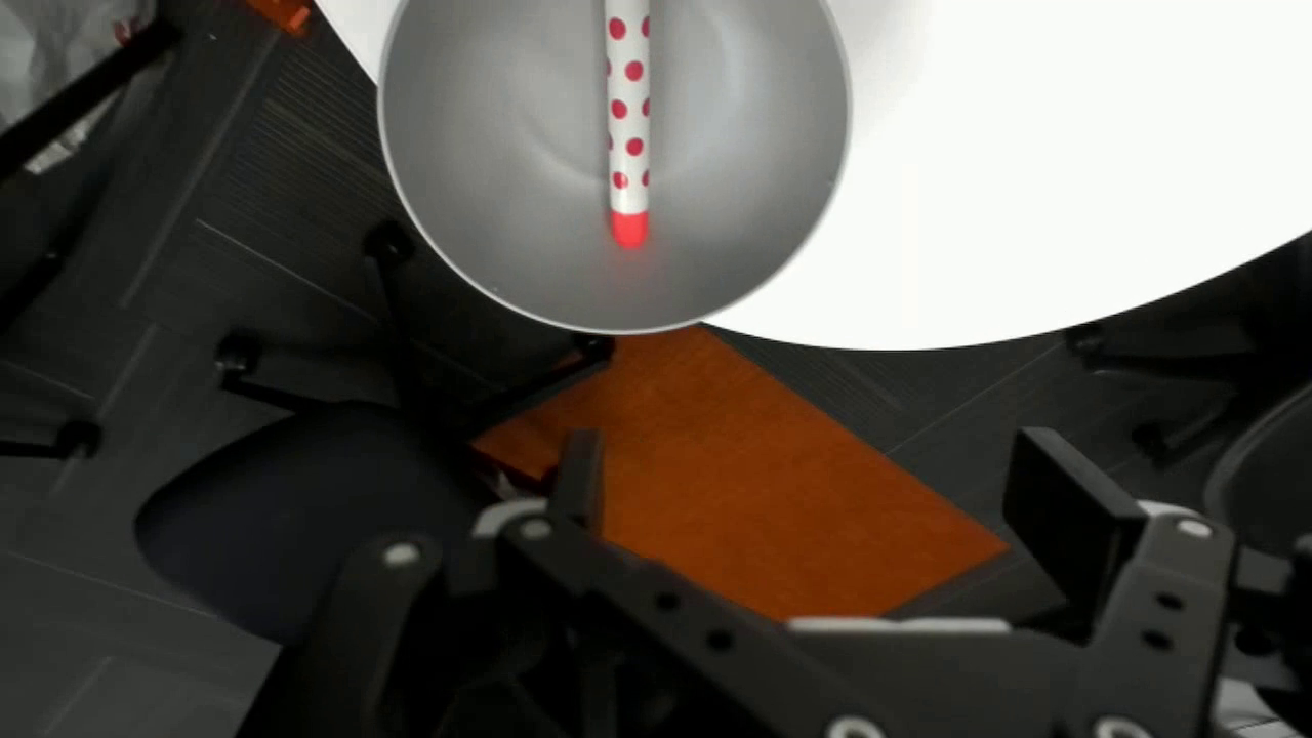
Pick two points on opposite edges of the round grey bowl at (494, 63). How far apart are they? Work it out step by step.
True span ≈ 17.0 cm
Edges: (388, 167), (841, 167)
Span in the image = 841 − 388 = 453 px
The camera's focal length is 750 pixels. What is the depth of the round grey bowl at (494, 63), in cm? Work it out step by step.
Depth = focal length × true span / span in the image = 750 × 17.0 / 453 = 28.1 cm
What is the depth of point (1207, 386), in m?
1.539
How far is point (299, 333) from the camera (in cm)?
132.2
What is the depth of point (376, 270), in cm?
118.0
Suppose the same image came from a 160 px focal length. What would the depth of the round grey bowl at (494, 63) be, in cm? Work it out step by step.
Depth = focal length × true span / span in the image = 160 × 17.0 / 453 = 6.0 cm
